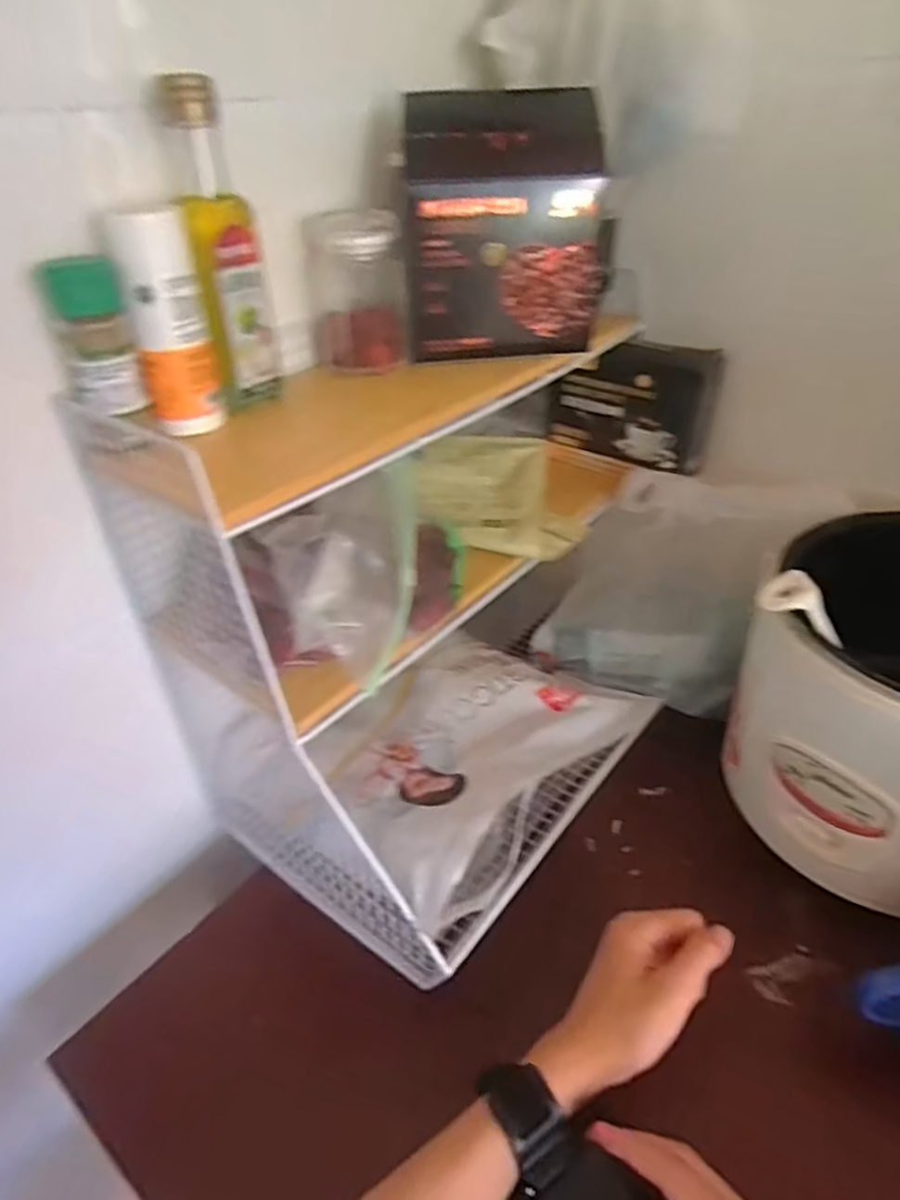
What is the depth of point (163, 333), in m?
0.42
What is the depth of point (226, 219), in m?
0.43
